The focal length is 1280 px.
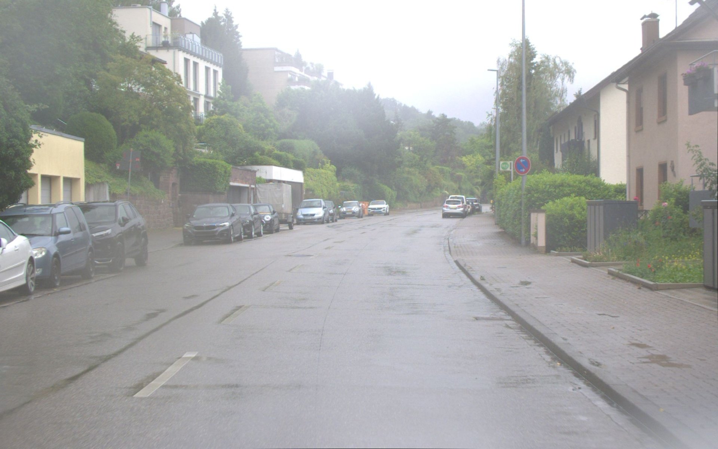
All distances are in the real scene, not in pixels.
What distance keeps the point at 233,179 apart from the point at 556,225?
32514mm

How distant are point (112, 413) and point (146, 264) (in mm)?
22489

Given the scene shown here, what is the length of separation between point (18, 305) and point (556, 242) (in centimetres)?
2020

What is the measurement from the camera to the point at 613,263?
26853 mm

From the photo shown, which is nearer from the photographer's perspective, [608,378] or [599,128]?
[608,378]

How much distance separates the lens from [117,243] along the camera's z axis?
28.6 metres

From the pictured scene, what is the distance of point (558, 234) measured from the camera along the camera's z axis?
37099 mm

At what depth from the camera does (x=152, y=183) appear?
5576 cm

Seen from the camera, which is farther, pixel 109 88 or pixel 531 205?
pixel 109 88

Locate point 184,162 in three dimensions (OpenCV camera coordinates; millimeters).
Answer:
(-8646, -2874, 64567)

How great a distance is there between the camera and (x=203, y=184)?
65996 mm

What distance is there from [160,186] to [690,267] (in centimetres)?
3721

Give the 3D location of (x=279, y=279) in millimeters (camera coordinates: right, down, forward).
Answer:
(-1490, 1145, 24683)

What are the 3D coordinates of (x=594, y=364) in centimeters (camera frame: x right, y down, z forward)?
(225, 136, 1217)

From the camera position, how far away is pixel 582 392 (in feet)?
35.0

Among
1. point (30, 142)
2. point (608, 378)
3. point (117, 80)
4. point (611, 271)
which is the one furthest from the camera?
point (117, 80)

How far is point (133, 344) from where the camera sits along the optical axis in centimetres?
1416

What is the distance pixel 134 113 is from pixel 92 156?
16.0 m

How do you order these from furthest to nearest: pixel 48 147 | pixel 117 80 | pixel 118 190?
pixel 117 80, pixel 118 190, pixel 48 147

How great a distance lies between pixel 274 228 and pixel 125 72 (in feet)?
44.7

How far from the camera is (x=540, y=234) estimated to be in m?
40.1

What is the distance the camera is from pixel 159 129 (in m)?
56.3

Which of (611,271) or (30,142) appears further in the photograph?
(30,142)
